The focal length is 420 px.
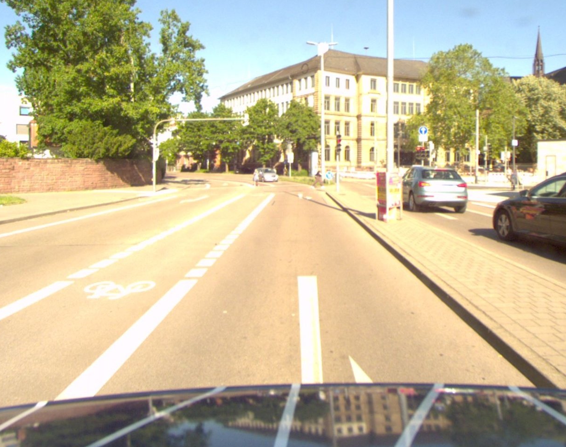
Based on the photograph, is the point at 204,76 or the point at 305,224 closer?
the point at 305,224

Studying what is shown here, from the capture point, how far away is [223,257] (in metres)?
8.33

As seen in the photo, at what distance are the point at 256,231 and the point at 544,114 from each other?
6742 cm

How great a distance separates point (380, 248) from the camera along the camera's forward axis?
834 centimetres

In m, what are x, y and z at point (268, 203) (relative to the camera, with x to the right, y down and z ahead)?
(-0.59, -0.99, 19.72)

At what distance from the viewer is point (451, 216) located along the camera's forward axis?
14.0 m

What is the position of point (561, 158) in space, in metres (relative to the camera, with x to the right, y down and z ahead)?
(12.75, -3.00, 18.56)

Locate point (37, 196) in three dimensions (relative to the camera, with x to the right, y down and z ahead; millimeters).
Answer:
(-14202, -1714, 25175)

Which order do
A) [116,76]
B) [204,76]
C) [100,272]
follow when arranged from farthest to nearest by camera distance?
1. [204,76]
2. [116,76]
3. [100,272]

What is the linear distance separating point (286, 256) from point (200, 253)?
187 cm

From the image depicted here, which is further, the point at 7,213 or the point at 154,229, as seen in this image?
the point at 7,213

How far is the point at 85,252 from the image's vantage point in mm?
9237

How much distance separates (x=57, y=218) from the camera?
633 inches

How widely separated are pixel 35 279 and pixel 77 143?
25.4m

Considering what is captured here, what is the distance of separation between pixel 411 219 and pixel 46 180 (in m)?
24.5

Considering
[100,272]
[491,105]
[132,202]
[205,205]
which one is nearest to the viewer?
[100,272]

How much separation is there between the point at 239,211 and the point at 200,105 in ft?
70.6

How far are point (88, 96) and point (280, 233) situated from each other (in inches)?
1088

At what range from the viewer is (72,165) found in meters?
29.5

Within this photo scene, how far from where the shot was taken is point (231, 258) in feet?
27.0

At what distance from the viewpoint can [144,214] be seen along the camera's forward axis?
54.4ft

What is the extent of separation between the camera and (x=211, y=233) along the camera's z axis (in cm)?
1147

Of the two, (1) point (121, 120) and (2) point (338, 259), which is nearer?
(2) point (338, 259)
